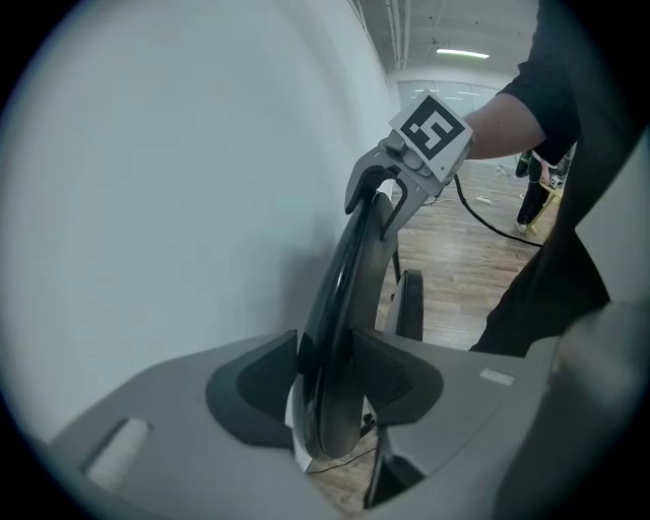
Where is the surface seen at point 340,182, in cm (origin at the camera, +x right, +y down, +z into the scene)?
(4.4, -18.6, 36.1)

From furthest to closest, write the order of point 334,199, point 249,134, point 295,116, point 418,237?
point 418,237
point 334,199
point 295,116
point 249,134

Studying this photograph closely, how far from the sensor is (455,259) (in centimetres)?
110.6

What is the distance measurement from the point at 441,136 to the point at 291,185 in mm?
200

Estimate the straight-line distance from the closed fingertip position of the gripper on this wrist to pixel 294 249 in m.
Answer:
0.15

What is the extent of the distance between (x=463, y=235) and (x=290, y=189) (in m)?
1.86

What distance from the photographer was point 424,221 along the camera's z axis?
5.150 feet

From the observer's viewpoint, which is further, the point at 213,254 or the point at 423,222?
the point at 423,222

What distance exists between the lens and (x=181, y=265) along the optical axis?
0.11 metres

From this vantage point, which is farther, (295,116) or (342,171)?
(342,171)

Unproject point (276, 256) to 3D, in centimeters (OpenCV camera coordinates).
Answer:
(-6.5, 0.0, 21.1)

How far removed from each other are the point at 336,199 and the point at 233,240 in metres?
0.26

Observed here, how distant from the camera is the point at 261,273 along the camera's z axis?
19.0 centimetres

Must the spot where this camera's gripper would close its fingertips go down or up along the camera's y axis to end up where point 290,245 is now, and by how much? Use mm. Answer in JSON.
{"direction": "up", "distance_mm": 71}

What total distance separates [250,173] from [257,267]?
0.11 m

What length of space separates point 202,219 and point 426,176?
247mm

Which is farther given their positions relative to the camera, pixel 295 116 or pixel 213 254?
pixel 295 116

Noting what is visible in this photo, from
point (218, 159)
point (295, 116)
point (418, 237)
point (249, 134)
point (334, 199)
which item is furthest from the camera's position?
point (418, 237)

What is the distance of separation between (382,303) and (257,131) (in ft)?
3.61

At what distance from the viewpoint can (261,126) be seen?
0.506 feet

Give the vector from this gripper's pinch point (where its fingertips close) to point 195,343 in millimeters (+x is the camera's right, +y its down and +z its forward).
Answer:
(-136, 34, 5)

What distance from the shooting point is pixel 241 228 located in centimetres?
15.7

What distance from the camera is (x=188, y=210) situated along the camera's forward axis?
10.6 cm

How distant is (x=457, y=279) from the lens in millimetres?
971

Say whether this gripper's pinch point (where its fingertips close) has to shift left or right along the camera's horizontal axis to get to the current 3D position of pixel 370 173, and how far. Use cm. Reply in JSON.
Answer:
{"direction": "right", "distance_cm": 6.2}

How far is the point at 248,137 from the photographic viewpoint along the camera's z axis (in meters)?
0.14

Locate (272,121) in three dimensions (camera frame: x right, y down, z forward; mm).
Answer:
(-70, -188, 166)
